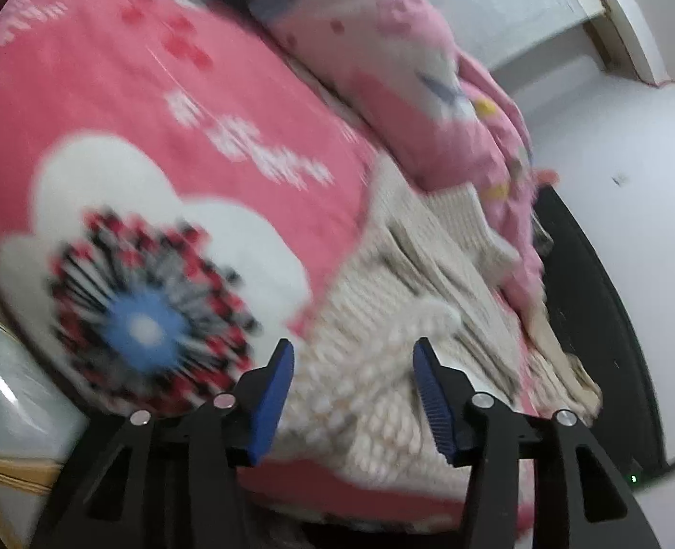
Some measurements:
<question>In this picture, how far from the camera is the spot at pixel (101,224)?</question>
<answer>12.4 centimetres</answer>
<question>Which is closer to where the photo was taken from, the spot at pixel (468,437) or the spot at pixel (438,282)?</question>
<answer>The spot at pixel (468,437)</answer>
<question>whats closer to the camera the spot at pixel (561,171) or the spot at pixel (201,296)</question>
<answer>The spot at pixel (201,296)</answer>
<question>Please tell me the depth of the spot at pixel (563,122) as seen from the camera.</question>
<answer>166.5 centimetres</answer>
